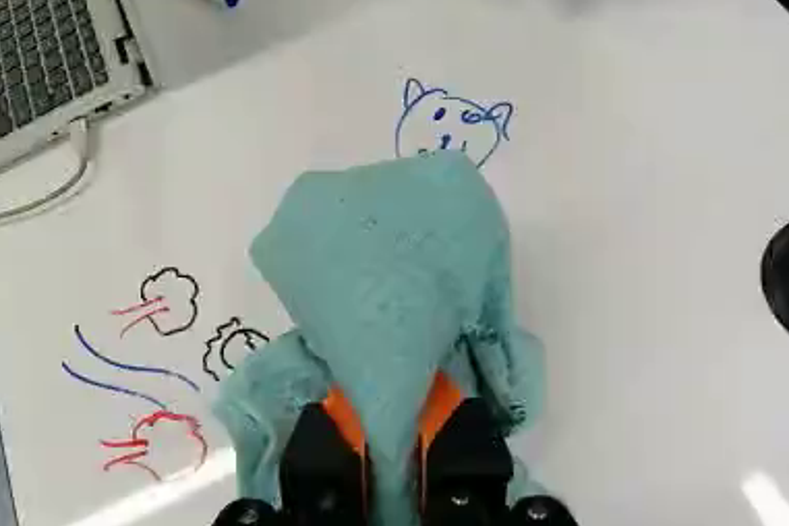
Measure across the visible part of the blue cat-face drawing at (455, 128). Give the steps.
True span ≈ 7.6 cm
Endpoints: (401, 116), (506, 140)
Apparent span = sqrt((506 - 401)^2 + (140 - 116)^2) = 108 px
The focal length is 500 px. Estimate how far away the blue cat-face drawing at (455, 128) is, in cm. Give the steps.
Depth = focal length * true span / apparent span = 500 * 7.6 / 108 = 35.2 cm
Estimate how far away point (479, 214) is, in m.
0.168
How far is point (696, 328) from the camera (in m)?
0.282
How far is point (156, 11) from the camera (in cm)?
42.1
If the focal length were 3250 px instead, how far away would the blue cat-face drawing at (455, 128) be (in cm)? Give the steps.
Depth = focal length * true span / apparent span = 3250 * 7.6 / 108 = 228.7 cm
